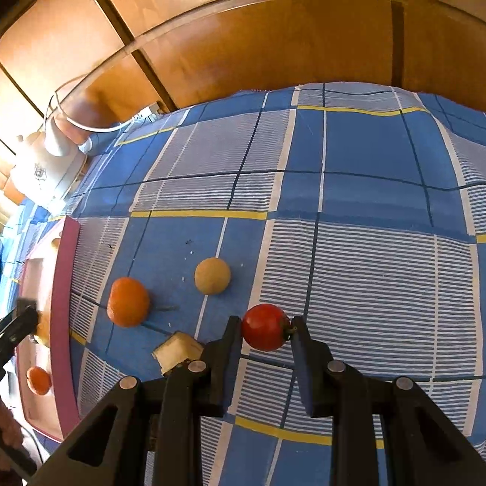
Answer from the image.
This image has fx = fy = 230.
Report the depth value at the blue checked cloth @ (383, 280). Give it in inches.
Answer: 6
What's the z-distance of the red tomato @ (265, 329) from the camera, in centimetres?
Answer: 11
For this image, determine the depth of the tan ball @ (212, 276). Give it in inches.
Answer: 6
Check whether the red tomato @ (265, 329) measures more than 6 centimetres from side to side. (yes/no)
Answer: No
